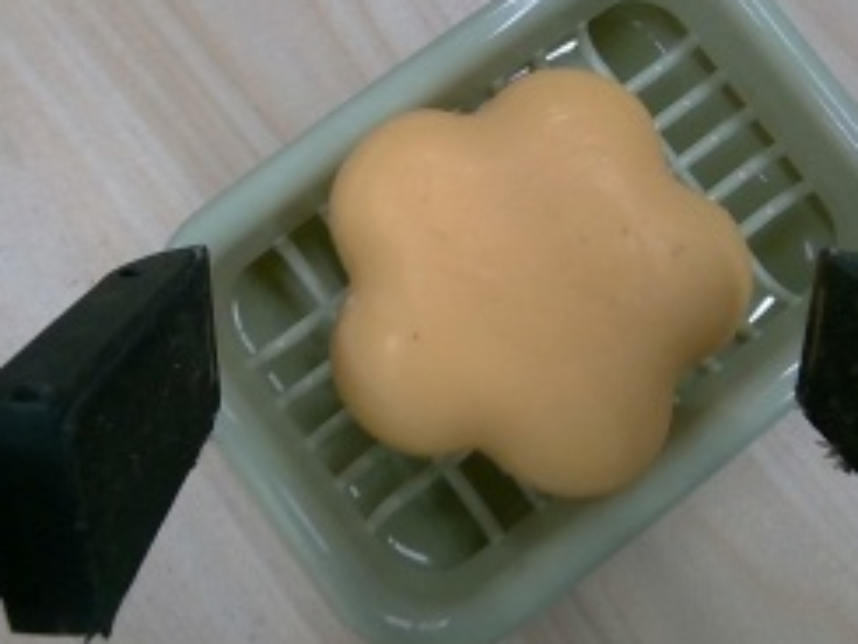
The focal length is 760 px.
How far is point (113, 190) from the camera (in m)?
0.157
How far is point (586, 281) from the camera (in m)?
0.110
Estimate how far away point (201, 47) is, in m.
0.161
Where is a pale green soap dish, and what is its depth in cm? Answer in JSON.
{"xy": [439, 551], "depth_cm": 14.0}
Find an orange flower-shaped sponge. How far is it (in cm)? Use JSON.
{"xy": [548, 267], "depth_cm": 11.1}
